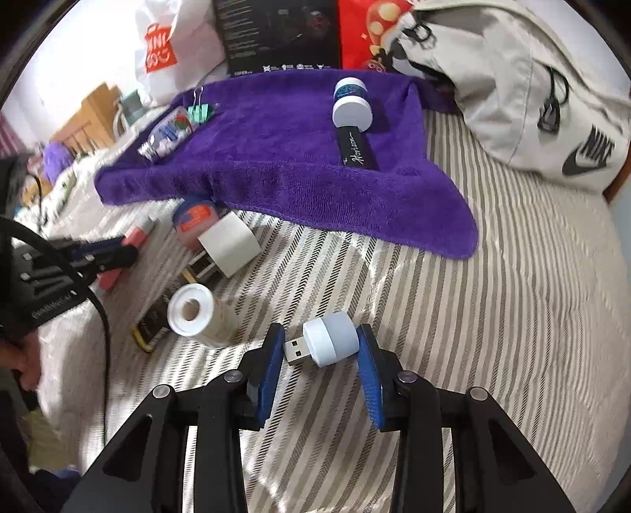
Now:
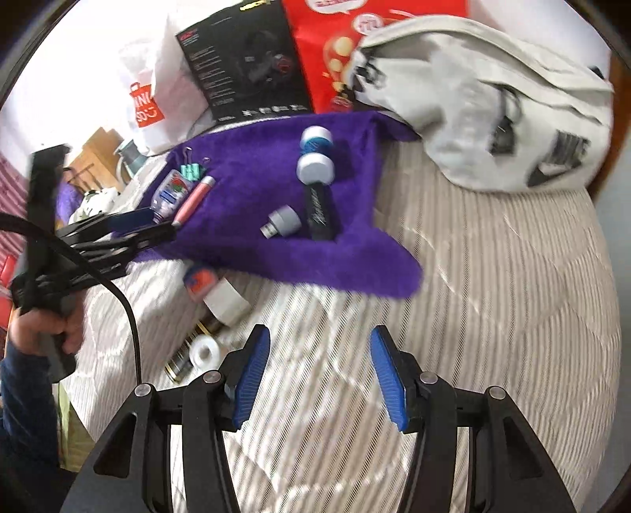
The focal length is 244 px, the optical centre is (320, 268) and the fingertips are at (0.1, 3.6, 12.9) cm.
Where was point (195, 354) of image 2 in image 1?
[176, 312]
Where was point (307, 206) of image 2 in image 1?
[339, 148]
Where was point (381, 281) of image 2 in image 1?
[436, 233]
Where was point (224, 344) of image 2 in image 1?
[220, 300]
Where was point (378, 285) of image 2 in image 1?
[432, 237]
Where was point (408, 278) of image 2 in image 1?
[466, 234]
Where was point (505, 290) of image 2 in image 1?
[551, 266]
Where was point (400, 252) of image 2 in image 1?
[460, 201]
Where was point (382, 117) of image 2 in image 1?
[421, 82]
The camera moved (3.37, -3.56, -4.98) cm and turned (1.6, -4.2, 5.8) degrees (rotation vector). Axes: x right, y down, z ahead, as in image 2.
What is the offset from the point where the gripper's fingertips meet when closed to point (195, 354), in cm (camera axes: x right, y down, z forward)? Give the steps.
Match in image 1: (176, 312)
Lens distortion: too large to triangulate
Depth ≈ 16.4 cm
Right of the camera ≈ -9.8 cm
Down from the camera ≈ 6.7 cm
Offset = (right, down, depth) − fingertips = (-9.8, 6.7, 16.4) − (0.1, 3.6, 12.9) = (-9.9, 3.1, 3.5) cm
Between the fingers? no
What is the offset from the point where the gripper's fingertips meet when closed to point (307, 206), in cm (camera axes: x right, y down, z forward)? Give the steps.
Match in image 1: (339, 148)
Lens distortion: too large to triangulate
Depth ≈ 23.0 cm
Right of the camera ≈ -1.3 cm
Down from the camera ≈ -6.0 cm
Offset = (right, down, depth) − fingertips = (-1.3, -6.0, 23.0) − (0.1, 3.6, 12.9) = (-1.4, -9.6, 10.1) cm
Between the fingers? no
